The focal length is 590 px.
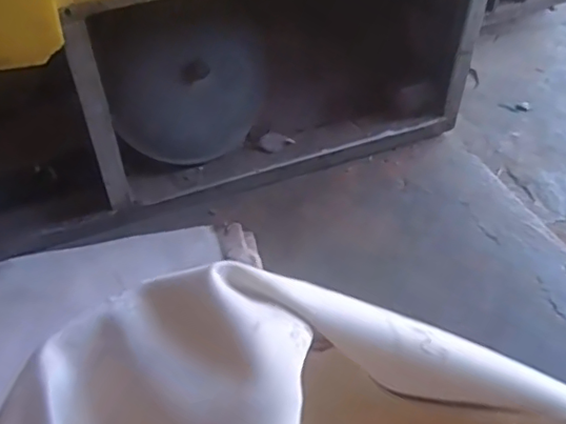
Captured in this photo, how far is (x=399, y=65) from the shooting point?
1.08 meters

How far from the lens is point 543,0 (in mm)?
1562

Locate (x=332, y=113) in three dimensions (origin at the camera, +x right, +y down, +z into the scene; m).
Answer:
(0.085, -0.174, 1.055)

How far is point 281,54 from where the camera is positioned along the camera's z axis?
963 mm

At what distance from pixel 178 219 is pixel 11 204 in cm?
25.5

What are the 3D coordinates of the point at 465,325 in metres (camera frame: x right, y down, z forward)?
(0.248, 0.157, 0.823)

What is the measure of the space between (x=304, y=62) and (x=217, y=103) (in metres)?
0.17

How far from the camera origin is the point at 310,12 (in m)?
0.95

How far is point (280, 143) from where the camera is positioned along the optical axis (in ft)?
3.31

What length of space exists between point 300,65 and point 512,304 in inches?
19.57

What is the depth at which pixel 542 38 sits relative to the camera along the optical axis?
158.7cm

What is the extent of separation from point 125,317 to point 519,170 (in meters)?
1.08

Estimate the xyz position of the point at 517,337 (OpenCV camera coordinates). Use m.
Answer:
(0.312, 0.169, 0.810)

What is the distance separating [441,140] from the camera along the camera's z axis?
1078mm

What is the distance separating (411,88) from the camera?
3.418 ft

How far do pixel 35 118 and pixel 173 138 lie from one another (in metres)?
0.20

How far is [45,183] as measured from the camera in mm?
892

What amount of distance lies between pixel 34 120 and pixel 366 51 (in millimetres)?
561
